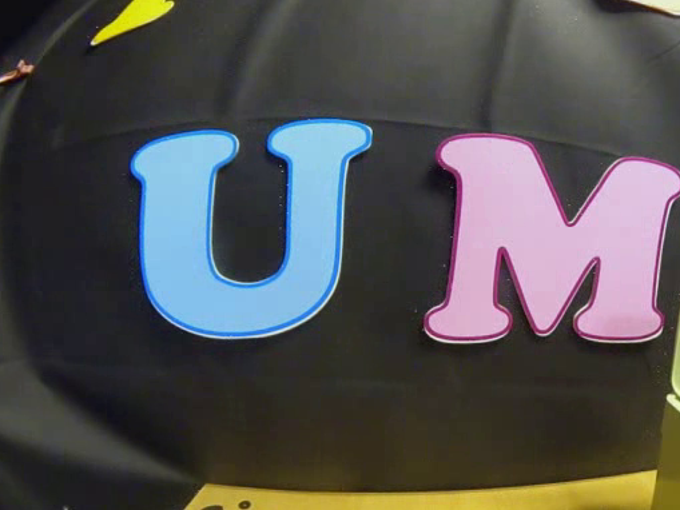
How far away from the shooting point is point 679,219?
447mm

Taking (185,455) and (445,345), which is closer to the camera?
(445,345)

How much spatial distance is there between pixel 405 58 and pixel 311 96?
0.128 meters

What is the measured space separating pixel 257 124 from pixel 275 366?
1.170 feet

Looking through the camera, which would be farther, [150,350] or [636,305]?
[150,350]

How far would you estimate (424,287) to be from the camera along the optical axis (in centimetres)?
51.8

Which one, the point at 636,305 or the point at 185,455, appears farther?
the point at 185,455

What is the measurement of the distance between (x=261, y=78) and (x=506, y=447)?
0.696 metres

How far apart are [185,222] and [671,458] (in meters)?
0.661

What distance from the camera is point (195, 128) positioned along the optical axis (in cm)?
54.9

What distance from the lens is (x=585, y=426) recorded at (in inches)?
19.71

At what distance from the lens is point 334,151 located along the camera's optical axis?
0.523 m

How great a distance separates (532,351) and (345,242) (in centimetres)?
29.5

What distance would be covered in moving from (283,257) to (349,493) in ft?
1.486

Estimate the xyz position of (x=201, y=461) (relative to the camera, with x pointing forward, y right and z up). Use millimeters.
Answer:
(617, -262, -348)

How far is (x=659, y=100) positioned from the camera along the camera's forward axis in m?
0.462

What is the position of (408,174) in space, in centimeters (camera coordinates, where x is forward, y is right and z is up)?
(51.4, 7.6, 11.2)

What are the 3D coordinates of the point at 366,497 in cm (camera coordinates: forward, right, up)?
(60.3, 1.4, -44.1)

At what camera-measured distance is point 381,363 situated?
1.767 feet

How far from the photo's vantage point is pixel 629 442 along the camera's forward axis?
476mm

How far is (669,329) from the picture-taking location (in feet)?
1.460
